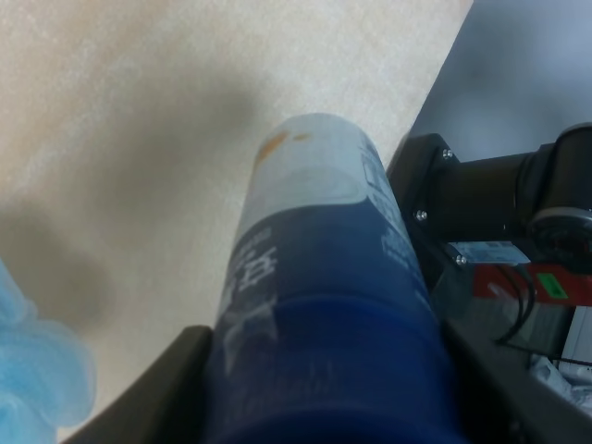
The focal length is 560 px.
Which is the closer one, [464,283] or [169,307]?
[169,307]

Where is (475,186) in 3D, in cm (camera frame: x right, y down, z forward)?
(14.1, -2.5, 44.0)

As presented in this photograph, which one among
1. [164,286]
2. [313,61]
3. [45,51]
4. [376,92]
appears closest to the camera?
[45,51]

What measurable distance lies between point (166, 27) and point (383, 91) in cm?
21.3

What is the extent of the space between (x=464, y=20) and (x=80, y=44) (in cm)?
42.3

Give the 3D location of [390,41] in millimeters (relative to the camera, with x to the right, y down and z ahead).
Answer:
(86, -159, 505)

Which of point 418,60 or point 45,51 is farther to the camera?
point 418,60

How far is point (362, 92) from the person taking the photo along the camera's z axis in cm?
48.2

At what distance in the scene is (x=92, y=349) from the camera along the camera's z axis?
0.328 meters

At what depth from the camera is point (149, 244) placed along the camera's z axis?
351 millimetres

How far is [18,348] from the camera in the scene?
0.225 meters

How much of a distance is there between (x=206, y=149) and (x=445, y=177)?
208 millimetres

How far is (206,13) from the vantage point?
0.380m

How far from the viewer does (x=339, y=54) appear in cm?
46.2

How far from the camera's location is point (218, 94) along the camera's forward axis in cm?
38.5

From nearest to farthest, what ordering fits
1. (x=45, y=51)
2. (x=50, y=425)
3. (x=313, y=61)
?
1. (x=50, y=425)
2. (x=45, y=51)
3. (x=313, y=61)

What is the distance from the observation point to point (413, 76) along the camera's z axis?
0.528 metres

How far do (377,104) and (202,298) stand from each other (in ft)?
0.776

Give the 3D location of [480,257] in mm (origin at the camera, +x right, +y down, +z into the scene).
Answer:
(159, 33, 483)

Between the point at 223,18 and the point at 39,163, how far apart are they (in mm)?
161

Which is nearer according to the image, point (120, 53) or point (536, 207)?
point (120, 53)

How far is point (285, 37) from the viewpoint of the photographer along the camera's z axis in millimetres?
425

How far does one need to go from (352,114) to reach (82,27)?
0.227 meters
